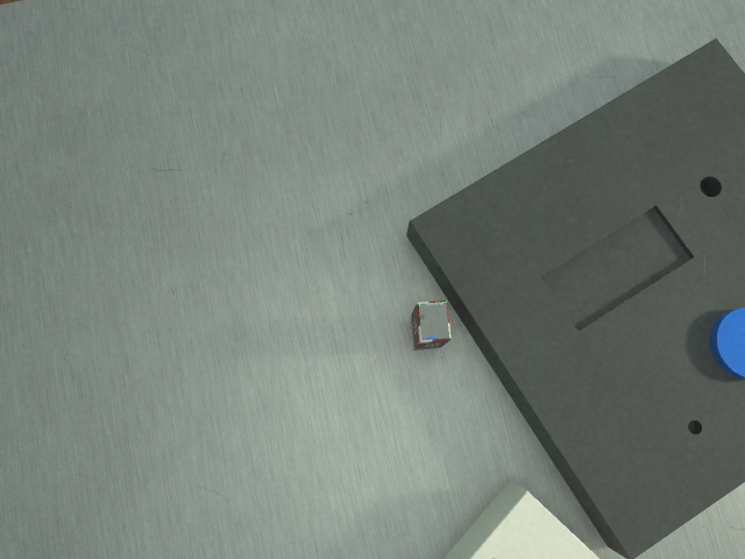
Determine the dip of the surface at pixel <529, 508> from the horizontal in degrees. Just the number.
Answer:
0
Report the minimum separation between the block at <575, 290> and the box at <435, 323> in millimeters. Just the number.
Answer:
11
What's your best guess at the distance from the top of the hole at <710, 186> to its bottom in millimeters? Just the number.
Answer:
16
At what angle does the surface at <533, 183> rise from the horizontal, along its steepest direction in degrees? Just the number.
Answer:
0
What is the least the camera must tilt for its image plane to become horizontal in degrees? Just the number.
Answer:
11
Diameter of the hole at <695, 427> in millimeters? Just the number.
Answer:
7
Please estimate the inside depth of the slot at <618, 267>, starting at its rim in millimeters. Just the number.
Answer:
4
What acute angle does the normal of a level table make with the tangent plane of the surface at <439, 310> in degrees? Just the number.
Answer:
90
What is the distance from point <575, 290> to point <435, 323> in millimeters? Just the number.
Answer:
88
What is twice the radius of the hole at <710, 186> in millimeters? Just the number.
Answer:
12
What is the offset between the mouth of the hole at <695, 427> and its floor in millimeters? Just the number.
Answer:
7
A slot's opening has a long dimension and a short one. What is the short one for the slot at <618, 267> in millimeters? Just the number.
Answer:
35
